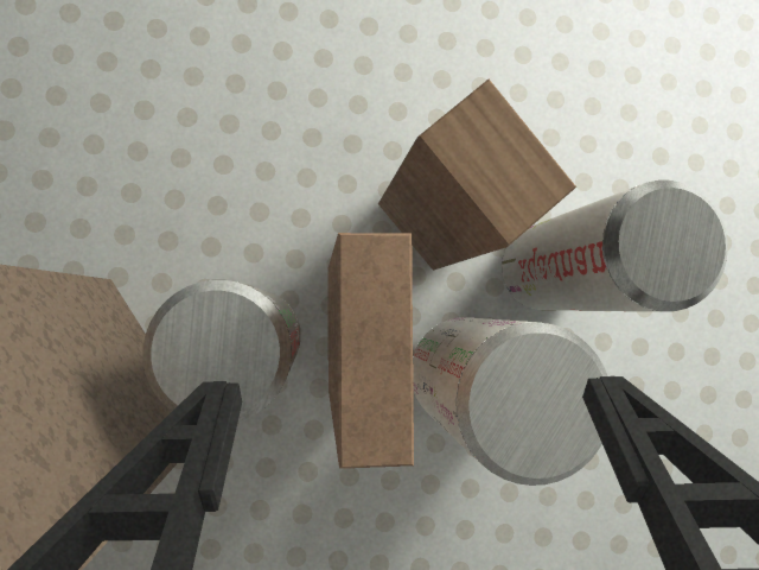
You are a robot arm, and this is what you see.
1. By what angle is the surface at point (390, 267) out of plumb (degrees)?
90 deg
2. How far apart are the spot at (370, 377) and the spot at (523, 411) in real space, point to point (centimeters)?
8.3 cm
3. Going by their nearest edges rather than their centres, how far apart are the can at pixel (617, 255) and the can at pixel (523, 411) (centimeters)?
2.2 cm
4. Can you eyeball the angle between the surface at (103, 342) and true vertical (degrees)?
0 deg
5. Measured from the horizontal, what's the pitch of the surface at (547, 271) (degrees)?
90 deg
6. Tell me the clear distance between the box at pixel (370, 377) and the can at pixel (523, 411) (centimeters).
2.6 cm
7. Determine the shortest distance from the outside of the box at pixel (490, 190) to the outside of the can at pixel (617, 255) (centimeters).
2.0 cm
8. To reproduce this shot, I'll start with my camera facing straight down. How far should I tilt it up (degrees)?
7 deg
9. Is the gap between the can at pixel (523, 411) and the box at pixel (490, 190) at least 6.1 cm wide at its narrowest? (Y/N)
N
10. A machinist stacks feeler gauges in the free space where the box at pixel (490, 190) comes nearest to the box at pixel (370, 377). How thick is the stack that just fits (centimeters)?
3.1 cm
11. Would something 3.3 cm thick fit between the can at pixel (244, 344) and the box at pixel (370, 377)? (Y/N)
N
